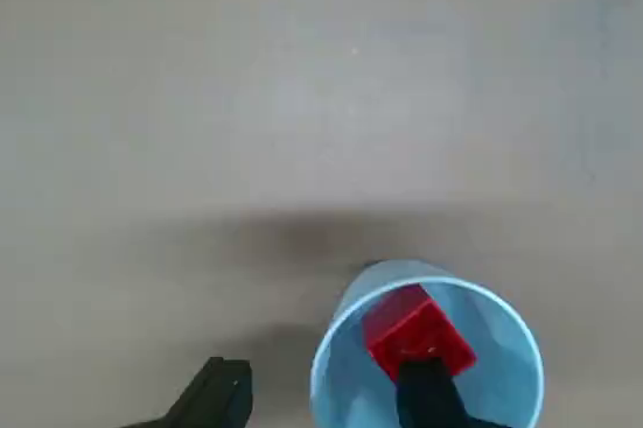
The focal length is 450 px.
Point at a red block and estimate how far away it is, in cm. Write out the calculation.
Location: (405, 328)
Endpoints: (381, 366), (445, 317)
Span in the image = sqrt((445 - 381)**2 + (366 - 317)**2) = 81 px
True span ~ 3.1 cm
Depth = focal length * true span / span in the image = 450 * 3.1 / 81 = 17.2 cm
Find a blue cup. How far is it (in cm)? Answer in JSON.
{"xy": [354, 404], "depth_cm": 17.9}
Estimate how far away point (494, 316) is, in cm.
17.1
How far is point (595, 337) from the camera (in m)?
0.231
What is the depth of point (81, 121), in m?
0.207
